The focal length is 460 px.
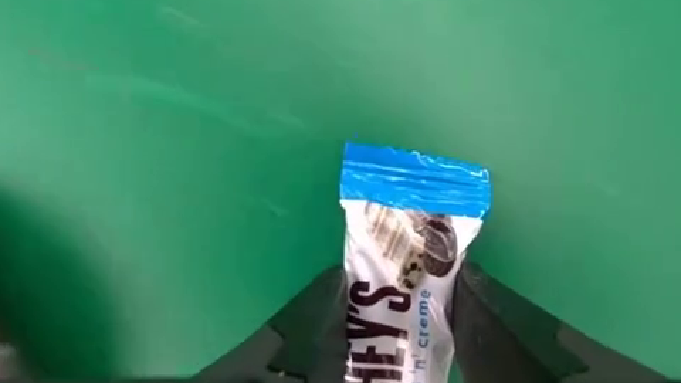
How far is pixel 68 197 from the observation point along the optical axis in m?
0.114

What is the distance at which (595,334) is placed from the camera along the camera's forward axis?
0.355 ft

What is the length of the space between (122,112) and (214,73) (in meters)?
0.024

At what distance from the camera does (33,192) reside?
115mm

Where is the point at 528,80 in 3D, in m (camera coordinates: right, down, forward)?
(0.043, -0.025, 0.104)

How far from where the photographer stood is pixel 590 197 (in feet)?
0.346

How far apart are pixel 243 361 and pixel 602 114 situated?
93 mm

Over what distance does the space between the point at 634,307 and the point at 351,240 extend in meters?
0.072

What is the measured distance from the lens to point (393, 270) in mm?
97

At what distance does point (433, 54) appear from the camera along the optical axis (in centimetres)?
10.5

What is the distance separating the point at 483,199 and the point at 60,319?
10.8cm

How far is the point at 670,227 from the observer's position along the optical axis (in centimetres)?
10.5

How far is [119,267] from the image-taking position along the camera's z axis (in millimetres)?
115

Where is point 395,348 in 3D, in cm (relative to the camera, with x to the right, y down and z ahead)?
(1.2, 3.4, 9.8)

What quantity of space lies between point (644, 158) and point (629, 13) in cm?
3.3

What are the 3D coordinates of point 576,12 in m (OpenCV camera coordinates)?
(0.053, -0.040, 0.102)

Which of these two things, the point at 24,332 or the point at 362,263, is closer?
the point at 362,263

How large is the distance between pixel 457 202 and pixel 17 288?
11.1 cm

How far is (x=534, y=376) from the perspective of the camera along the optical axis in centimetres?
6.5

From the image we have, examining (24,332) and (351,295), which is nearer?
(351,295)
